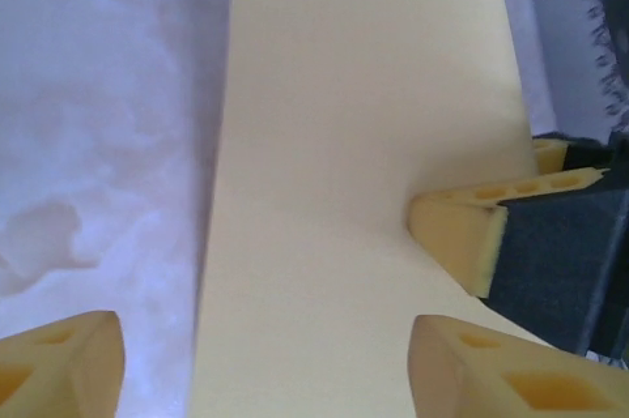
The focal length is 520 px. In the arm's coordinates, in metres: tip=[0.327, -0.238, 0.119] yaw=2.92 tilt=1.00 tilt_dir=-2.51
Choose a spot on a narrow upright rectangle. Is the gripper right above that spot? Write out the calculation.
Narrow upright rectangle: pixel (356, 188)
Where the gripper would land: (30, 308)
Error right in the image ≈ 0.093 m
Error up in the image ≈ 0.043 m
Image right, in the arm's axes = (cos(yaw), sin(yaw)) = (cos(2.92), sin(2.92)) = (-0.976, 0.220)
Image up, in the arm's axes = (-sin(yaw), cos(yaw)) = (-0.220, -0.976)
Move = error right * image right + error up * image up = 0.093 * (-0.976, 0.220) + 0.043 * (-0.220, -0.976) = (-0.100, -0.022) m
Goal = tip + move = (0.327, -0.238) + (-0.100, -0.022) = (0.227, -0.260) m
Distance to move = sqrt((-0.100)^2 + (-0.022)^2) = 0.102 m
Lined up (within 0.02 m)? 0.102 >= 0.02, so no
